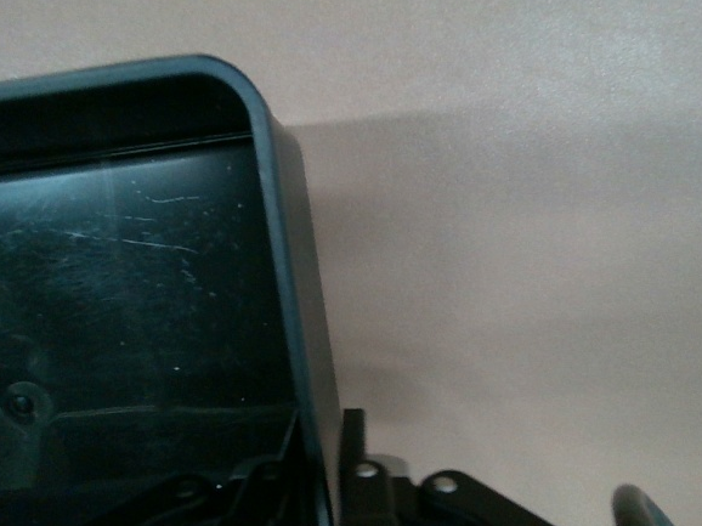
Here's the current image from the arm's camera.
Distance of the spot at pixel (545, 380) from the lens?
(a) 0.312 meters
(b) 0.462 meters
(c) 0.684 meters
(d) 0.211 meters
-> d
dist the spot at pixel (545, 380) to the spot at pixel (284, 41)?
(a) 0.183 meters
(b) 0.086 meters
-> a
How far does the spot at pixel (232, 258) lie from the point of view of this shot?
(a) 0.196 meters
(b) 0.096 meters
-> a
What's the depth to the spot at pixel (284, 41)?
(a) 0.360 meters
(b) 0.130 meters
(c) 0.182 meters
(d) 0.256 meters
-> c
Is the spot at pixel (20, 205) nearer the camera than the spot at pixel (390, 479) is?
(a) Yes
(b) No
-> b
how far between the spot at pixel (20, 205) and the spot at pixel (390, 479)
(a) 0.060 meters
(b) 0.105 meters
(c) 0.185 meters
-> c
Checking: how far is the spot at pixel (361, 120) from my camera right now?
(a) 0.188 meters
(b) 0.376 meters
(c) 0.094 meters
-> a
